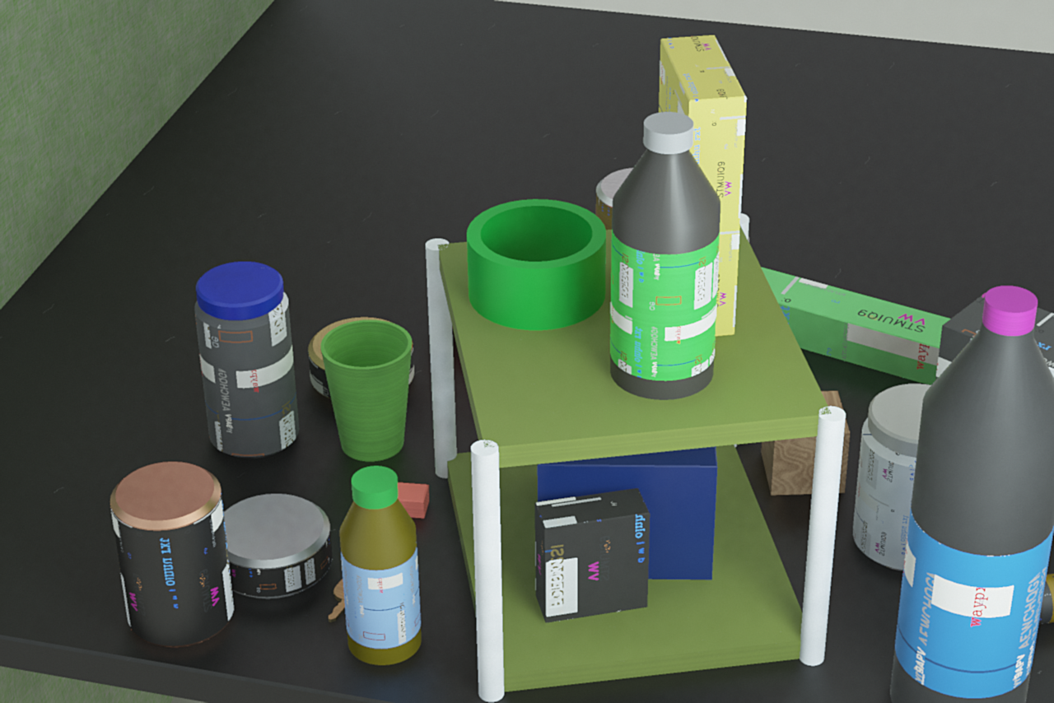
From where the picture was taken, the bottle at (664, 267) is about 1.27 meters away.
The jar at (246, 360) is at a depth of 1.56 meters.
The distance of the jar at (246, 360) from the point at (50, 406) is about 0.22 meters.
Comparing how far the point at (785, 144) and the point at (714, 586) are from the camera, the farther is the point at (785, 144).
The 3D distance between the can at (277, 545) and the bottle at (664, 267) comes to 0.38 meters.
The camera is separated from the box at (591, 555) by 1.40 meters.
